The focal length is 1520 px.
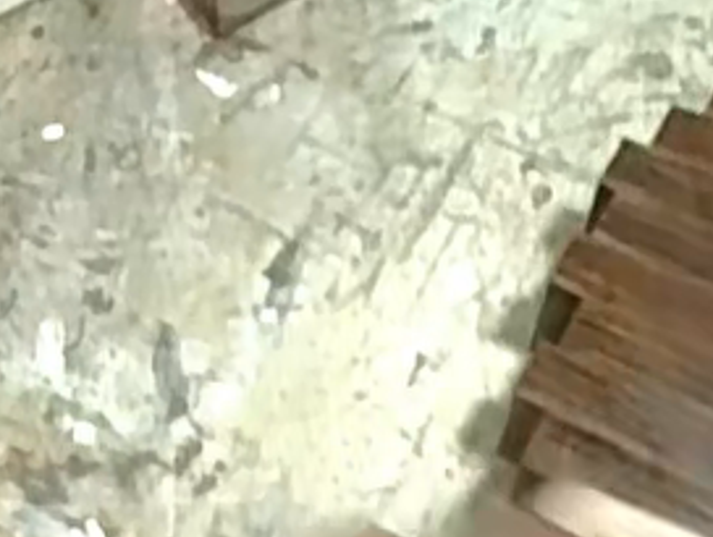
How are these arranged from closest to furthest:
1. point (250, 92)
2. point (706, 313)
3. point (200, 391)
point (706, 313)
point (200, 391)
point (250, 92)

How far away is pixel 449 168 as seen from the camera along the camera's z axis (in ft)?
1.432

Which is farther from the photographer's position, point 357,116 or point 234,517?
point 357,116

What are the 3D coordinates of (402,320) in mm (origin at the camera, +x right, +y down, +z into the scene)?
(12, 14, 416)

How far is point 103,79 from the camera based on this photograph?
17.73 inches

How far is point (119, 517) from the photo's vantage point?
0.389 metres

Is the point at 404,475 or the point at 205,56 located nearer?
the point at 404,475

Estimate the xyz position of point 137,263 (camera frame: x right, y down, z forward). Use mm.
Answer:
(-61, -1, 422)

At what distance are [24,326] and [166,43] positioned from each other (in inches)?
3.91

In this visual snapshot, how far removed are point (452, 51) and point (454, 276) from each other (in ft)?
0.244

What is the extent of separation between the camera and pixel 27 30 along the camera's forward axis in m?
0.456

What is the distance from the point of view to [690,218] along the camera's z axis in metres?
0.379

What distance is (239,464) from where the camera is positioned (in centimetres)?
39.6

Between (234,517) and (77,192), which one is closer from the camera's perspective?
(234,517)

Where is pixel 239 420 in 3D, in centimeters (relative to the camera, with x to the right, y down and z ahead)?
(-3.1, 4.0, 40.2)

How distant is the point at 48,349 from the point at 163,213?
52 mm

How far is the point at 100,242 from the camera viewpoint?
0.425m

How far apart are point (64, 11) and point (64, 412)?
5.15 inches

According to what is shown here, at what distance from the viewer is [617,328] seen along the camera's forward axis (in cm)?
36.6

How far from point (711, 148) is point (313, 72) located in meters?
0.123

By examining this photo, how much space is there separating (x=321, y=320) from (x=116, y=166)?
0.077 meters

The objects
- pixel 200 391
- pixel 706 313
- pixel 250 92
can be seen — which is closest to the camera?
pixel 706 313

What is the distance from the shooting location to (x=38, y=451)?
39.6 centimetres
